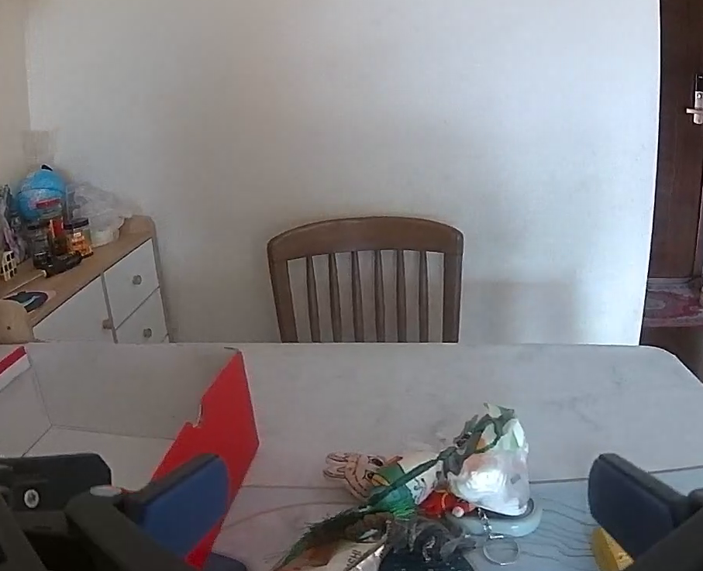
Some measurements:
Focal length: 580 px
camera depth of the spot at (517, 104) (m)	1.25
the spot at (626, 364) depth value (m)	0.66
the spot at (296, 175) depth from viewpoint (m)	1.33
range the spot at (128, 156) to the spot at (517, 104) (m)	0.94
the spot at (402, 486) or the spot at (128, 156) in front	spot at (402, 486)
point-to-point distance the spot at (247, 149)–the spot at (402, 486) (m)	1.07
distance from camera to the spot at (247, 149) (m)	1.32
